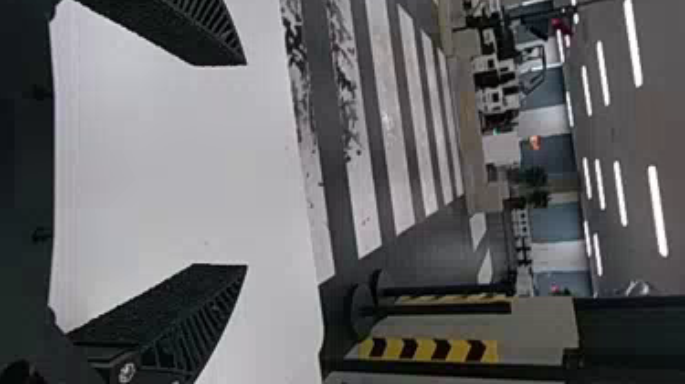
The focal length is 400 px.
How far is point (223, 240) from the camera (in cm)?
45.7
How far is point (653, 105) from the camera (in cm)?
518.5
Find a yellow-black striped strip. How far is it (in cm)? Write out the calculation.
Position in the image: (380, 350)
Endpoints: (360, 348), (497, 352)
Size in pixels = √((497 − 360)² + (352 − 348)²) = 137 px
True size ≈ 78.3 cm
Distance from the camera = focal length × true size / size in pixels = 400 × 78.3 / 137 = 228.6 cm
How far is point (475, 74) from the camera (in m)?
8.997
